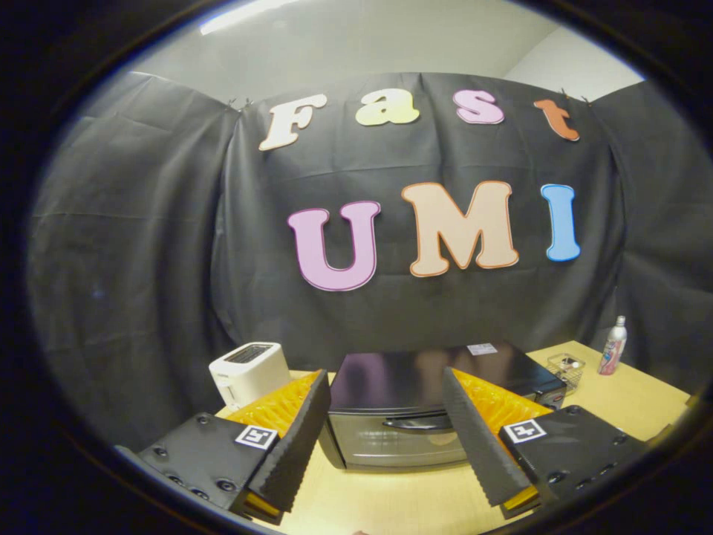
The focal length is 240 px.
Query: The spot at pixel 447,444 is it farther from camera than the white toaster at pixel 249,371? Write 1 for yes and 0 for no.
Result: 0
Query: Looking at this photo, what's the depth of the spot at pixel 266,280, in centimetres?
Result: Its depth is about 79.5cm.
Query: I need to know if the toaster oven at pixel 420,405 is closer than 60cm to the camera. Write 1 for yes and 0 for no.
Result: 1
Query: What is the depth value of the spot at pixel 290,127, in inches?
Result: 31.2in or so.
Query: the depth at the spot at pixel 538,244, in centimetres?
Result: Looks like 61.9cm.
